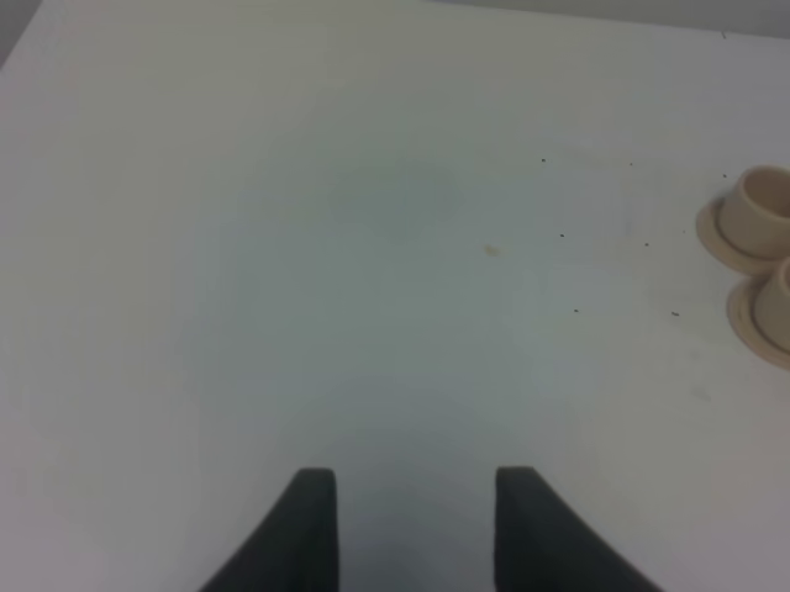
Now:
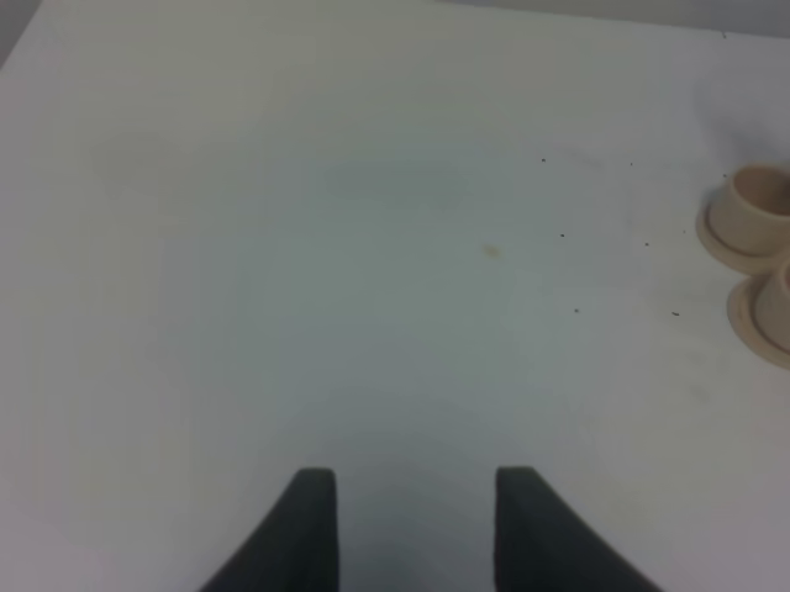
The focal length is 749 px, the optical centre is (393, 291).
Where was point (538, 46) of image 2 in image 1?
[539, 47]
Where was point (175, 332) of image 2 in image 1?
[176, 333]
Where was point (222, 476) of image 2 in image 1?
[223, 477]
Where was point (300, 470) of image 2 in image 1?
[300, 470]
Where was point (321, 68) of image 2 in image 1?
[322, 69]
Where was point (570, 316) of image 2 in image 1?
[570, 317]
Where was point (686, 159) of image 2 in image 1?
[687, 160]
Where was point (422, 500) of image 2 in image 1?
[422, 500]
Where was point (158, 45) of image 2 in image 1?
[159, 46]
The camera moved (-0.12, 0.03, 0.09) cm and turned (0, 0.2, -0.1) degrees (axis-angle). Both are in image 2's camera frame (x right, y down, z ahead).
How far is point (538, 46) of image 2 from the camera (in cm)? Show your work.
Match in image 1: (539, 47)
Lens distortion: small
Without the rotation = (539, 47) rotated by (0, -0.2, 0.1) degrees = (537, 47)
Parallax in x = 537 - 538 = -1 px, too small to triangulate
Depth ≈ 46.3 cm
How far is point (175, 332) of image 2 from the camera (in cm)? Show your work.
Match in image 1: (176, 333)
Lens distortion: small
Without the rotation = (176, 333) rotated by (0, -0.2, 0.1) degrees = (173, 333)
Parallax in x = 173 - 175 = -2 px, too small to triangulate
Depth ≈ 32.0 cm
